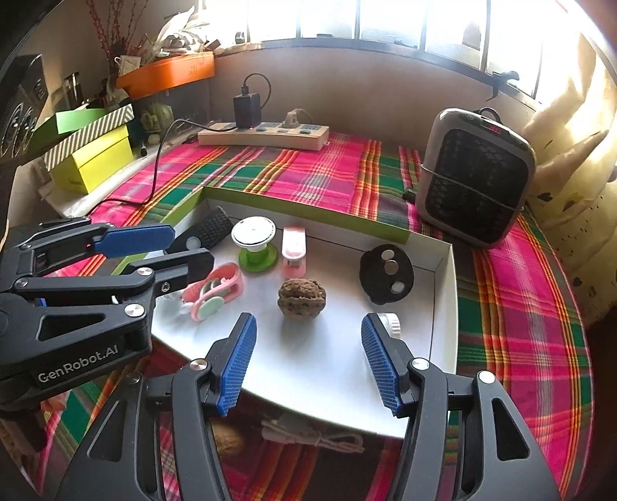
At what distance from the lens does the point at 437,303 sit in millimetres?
163

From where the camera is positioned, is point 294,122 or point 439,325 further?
point 294,122

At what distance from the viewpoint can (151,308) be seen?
76 mm

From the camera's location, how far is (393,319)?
133 millimetres

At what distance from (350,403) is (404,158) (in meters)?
0.40

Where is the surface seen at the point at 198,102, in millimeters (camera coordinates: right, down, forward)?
(-289, -417, 486)

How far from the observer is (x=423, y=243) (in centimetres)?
17.5

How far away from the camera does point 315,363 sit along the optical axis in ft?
0.46

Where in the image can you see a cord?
(311, 433)

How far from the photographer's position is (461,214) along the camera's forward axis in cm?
19.9

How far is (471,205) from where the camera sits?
0.613 ft

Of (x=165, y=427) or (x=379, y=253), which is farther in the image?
(x=379, y=253)

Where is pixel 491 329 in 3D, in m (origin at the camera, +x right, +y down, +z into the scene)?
(0.159, 0.061, 0.151)

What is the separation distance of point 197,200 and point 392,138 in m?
0.42

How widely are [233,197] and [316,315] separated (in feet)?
0.45

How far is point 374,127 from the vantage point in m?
0.44

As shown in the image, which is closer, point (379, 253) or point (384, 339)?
point (384, 339)

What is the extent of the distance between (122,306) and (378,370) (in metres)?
0.10
